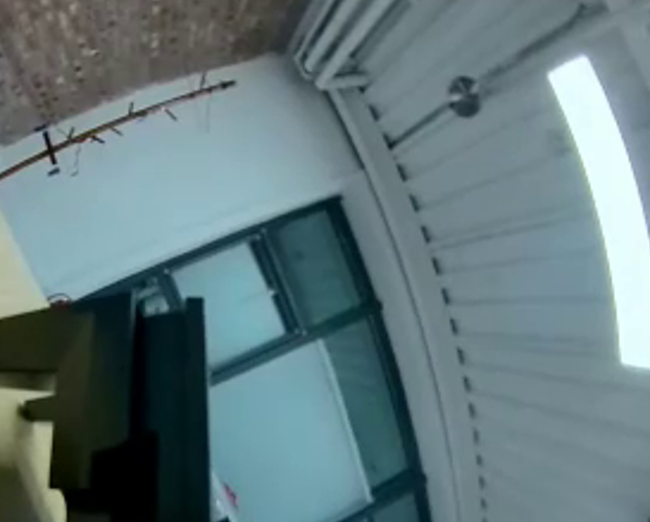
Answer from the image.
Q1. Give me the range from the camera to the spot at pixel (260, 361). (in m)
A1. Around 2.54m.

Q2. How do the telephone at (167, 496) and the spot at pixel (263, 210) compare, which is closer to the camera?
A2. The telephone at (167, 496) is the nearer one.

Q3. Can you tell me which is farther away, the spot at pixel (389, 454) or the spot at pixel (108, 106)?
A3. The spot at pixel (389, 454), it's more distant.

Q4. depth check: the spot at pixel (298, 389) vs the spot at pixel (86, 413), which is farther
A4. My answer is the spot at pixel (298, 389).

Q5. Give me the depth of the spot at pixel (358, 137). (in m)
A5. Estimated at 2.80m.

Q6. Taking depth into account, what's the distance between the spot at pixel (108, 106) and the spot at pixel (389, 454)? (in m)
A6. That's roughly 3.46m.

